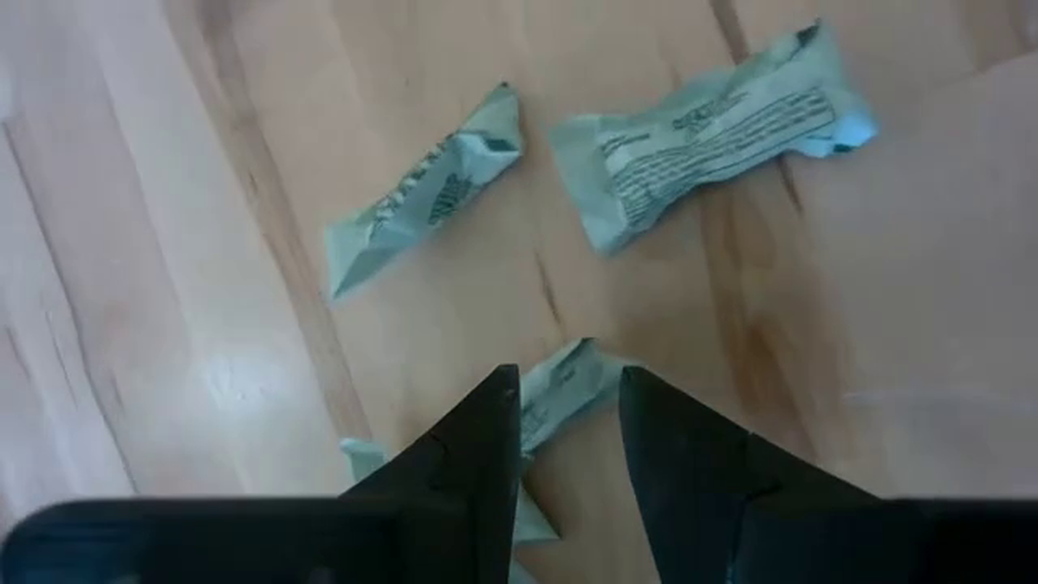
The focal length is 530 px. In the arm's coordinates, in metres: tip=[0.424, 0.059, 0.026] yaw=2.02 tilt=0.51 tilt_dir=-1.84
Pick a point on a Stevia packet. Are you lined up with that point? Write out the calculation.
Stevia packet: pixel (549, 395)
Spot straight below the gripper: (584, 381)
Error right in the picture ≈ -0.007 m
Error up in the picture ≈ -0.003 m
Picture right, in the arm's axes = (cos(yaw), sin(yaw)) = (cos(2.02), sin(2.02)) = (-0.434, 0.901)
Picture up, in the arm's axes = (-sin(yaw), cos(yaw)) = (-0.901, -0.434)
Move = error right × picture right + error up × picture up = -0.007 × (-0.434, 0.901) + (-0.003) × (-0.901, -0.434) = (0.006, -0.005) m
New position = tip + move = (0.424, 0.059) + (0.006, -0.005) = (0.430, 0.054) m
Length of the move = √(0.006² + (-0.005)²) = 0.008 m
Lined up (within 0.02 m)? 0.008 < 0.02, so yes
